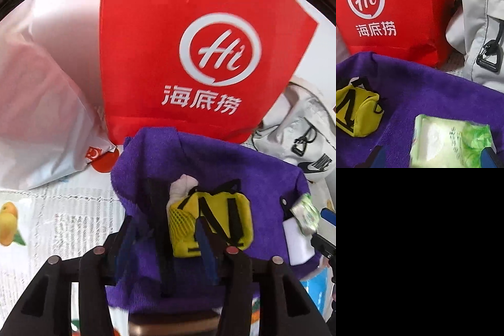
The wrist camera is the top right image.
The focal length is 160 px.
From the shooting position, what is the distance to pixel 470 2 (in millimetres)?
171

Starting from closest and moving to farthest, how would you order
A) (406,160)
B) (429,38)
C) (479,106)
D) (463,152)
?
(463,152), (406,160), (479,106), (429,38)

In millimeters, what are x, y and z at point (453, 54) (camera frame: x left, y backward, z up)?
(-71, -328, 65)

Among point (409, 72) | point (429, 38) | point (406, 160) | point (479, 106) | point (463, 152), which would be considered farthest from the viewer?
point (409, 72)

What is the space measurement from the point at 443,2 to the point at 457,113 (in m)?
0.18

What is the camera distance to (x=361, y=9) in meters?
0.24

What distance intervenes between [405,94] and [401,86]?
2.2cm

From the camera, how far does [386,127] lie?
0.695ft

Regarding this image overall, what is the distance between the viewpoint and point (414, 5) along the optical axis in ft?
0.69

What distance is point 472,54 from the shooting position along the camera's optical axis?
0.20 meters

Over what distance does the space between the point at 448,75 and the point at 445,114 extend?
5.7 centimetres

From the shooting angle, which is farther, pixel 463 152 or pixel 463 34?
pixel 463 34

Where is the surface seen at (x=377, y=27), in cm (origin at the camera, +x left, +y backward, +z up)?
(7.6, -26.1, 10.3)

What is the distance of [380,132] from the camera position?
0.21 meters

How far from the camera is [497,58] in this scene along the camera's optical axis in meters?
0.17

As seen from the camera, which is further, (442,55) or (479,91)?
(442,55)

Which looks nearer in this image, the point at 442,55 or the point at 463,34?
the point at 463,34

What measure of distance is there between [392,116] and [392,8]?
16.8cm

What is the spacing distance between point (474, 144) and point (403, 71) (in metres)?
0.18

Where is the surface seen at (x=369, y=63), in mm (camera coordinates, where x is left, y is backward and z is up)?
(101, -303, 43)

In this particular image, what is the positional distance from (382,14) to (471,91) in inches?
7.38

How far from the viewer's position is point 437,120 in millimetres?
145

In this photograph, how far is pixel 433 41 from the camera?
0.801 ft
